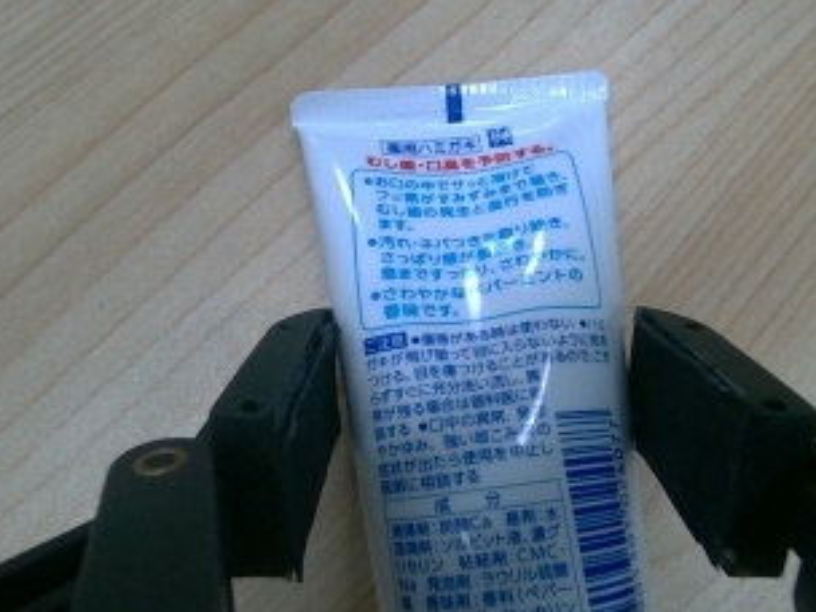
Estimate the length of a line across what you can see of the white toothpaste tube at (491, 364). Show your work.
Real span: about 4.1 cm
Edges: (342, 375), (623, 355)
Apparent span = sqrt((623 - 342)^2 + (375 - 355)^2) = 282 px
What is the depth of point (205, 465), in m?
0.064
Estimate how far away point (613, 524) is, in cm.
8.6
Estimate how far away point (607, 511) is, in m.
0.086
